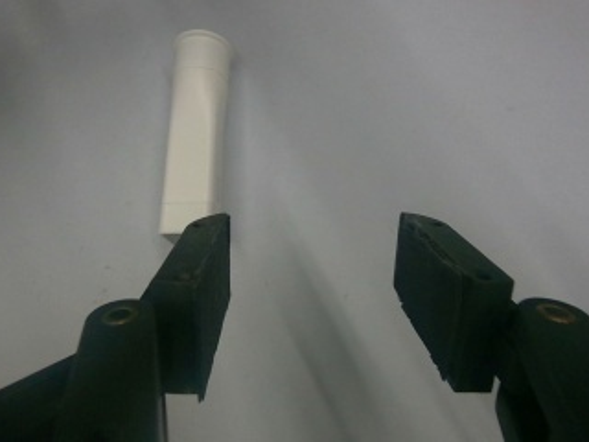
How far into the scene is the white tube located at column 197, row 129, counting from the camera?
Options: 0.09 metres | 0.29 metres | 0.16 metres
Answer: 0.16 metres
Where along the depth axis is the point at column 249, row 363, counting from the camera?
Options: 0.37 metres | 0.14 metres | 0.23 metres
Answer: 0.14 metres
Depth estimate for the point at column 216, row 424, please.
Options: 0.60 metres | 0.29 metres | 1.24 metres | 0.14 metres
Answer: 0.14 metres
What depth does the camera see the point at column 326, row 192 at?
Options: 0.07 metres | 0.11 metres | 0.17 metres
Answer: 0.17 metres
How much farther from the camera is the point at column 39, row 337 than the point at column 422, row 325?
Options: 0.06 metres | 0.11 metres
Answer: 0.06 metres
Find the distance between the point at column 269, row 205 and the camera.
Options: 0.11 metres | 0.16 metres | 0.07 metres
Answer: 0.16 metres
